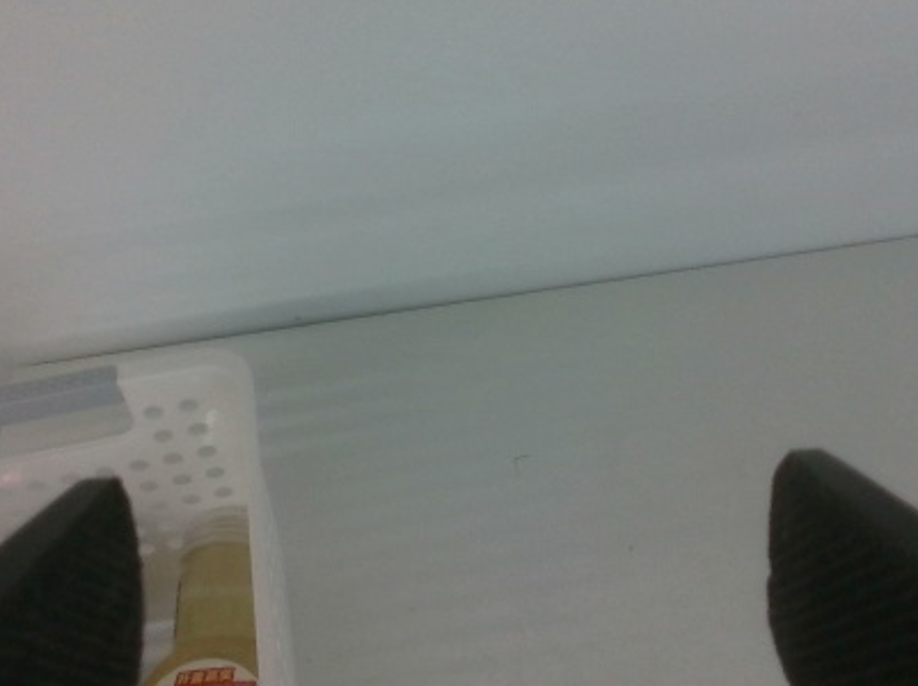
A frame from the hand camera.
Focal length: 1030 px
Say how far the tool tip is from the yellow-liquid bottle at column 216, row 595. Around 38.7 centimetres.
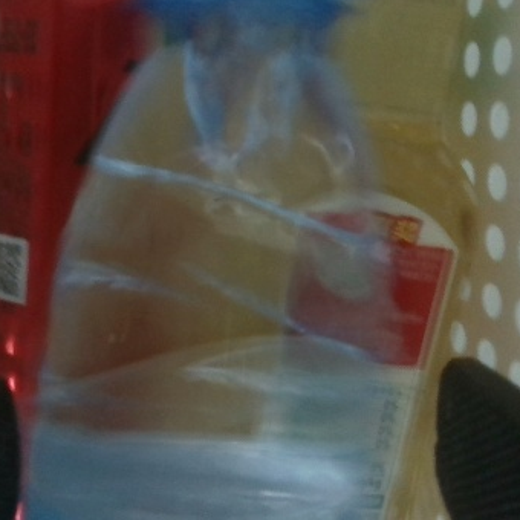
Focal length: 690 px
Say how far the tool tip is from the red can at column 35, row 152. Around 11.7 centimetres.
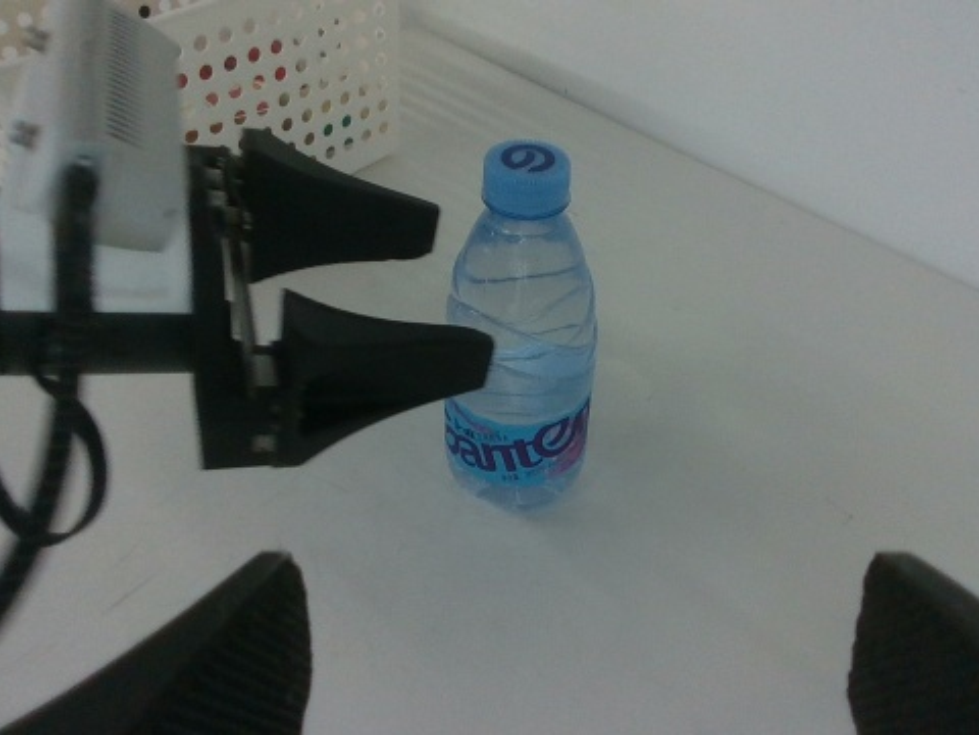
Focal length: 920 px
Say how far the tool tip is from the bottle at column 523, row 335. Around 22.8 centimetres.
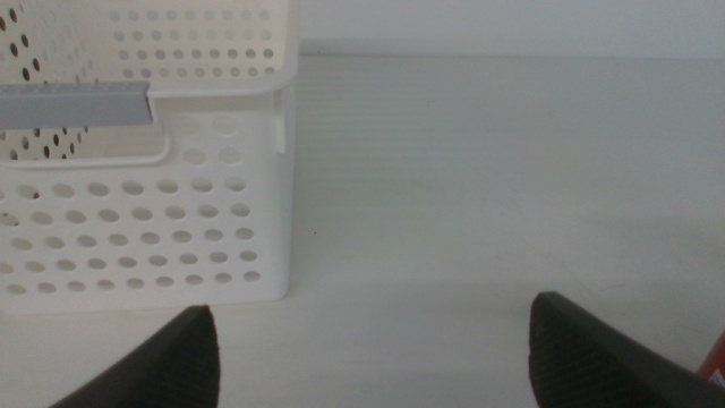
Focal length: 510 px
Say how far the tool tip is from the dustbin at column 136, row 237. Around 18.6 centimetres.
